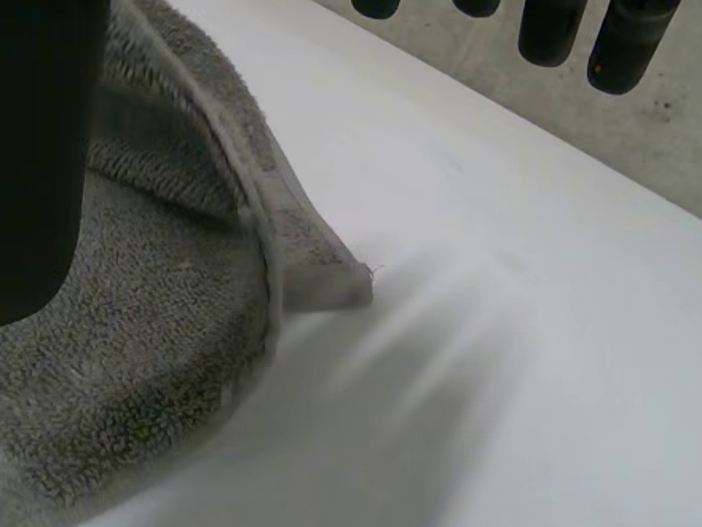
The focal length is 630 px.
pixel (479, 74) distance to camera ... 67.8 centimetres
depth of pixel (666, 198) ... 62.2 centimetres
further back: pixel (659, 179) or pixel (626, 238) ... pixel (659, 179)
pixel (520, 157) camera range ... 56.9 centimetres
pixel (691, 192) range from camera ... 60.9 centimetres
